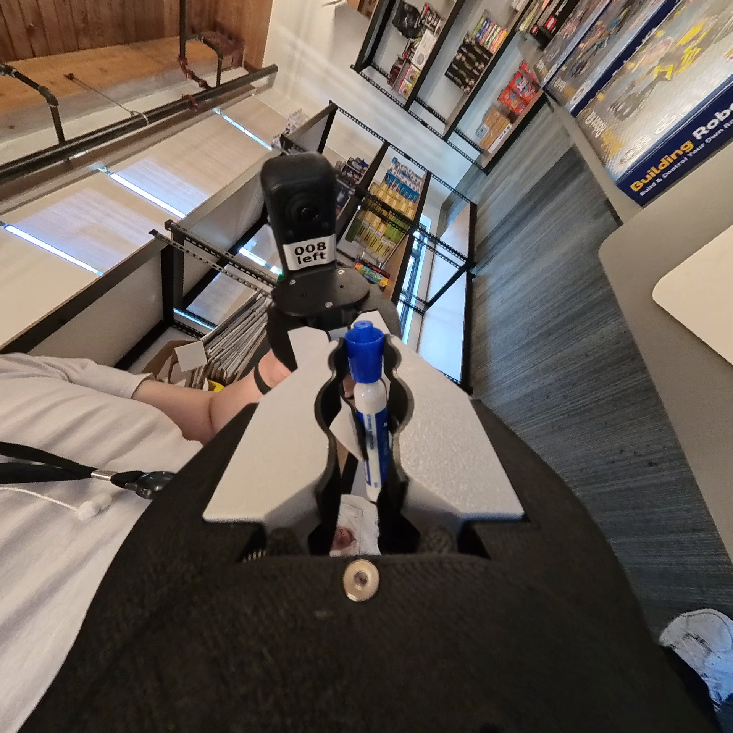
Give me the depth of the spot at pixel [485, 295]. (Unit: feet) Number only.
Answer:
7.4
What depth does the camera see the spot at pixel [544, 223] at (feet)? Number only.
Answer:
6.5
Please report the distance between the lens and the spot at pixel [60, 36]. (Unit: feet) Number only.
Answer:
7.2
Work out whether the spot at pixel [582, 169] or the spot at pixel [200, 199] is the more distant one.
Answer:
spot at pixel [200, 199]
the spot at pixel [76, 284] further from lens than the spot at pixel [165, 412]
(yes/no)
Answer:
yes
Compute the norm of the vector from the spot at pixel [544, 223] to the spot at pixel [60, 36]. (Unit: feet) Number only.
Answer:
11.9
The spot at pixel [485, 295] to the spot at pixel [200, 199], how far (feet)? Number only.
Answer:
7.6
